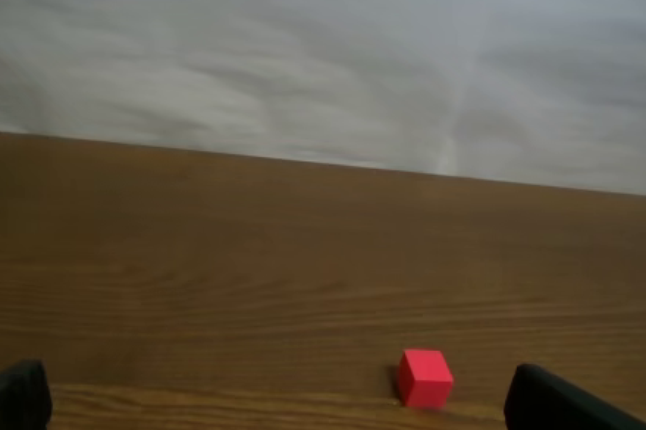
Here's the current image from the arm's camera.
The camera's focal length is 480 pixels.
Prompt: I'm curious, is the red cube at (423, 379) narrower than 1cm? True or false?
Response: false

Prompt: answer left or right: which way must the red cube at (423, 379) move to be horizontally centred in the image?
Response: left

